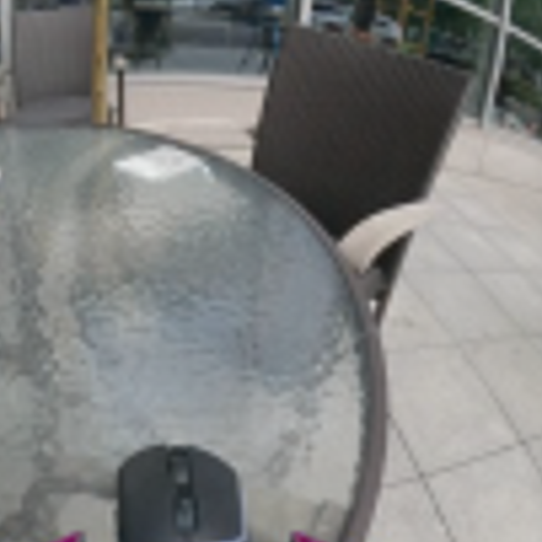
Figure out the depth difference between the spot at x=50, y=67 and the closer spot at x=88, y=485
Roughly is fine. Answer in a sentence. The spot at x=50, y=67 is farther from the camera than the spot at x=88, y=485 by 76in.
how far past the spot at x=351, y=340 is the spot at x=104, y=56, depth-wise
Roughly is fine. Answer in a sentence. How much farther the spot at x=104, y=56 is than the spot at x=351, y=340 from the camera: 28in.
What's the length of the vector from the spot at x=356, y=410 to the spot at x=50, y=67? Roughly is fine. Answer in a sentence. The estimated distance from the spot at x=50, y=67 to the spot at x=356, y=410 is 98in.
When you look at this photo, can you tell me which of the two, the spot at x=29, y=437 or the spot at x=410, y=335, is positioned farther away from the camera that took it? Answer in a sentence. Of the spot at x=29, y=437 and the spot at x=410, y=335, the more remote from the camera is the spot at x=410, y=335.
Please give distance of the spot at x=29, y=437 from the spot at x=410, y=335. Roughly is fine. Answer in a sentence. From the spot at x=29, y=437 to the spot at x=410, y=335 it is 63in.
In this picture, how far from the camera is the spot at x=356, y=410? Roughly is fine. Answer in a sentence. The distance between the lens and the spot at x=356, y=410 is 12in.
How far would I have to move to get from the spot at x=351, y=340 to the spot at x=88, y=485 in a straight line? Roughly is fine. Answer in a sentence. The Euclidean distance from the spot at x=351, y=340 to the spot at x=88, y=485 measures 8in.
